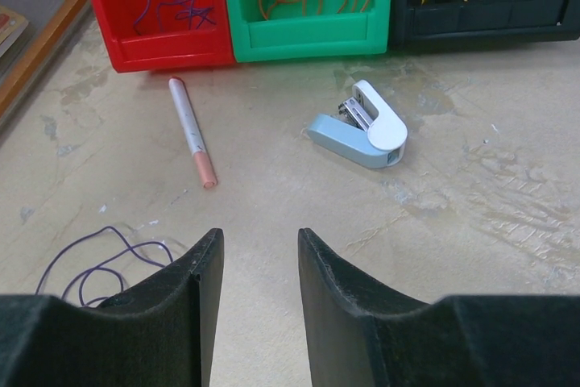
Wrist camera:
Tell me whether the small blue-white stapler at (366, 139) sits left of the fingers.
no

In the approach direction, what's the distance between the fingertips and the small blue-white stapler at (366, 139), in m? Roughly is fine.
0.10 m

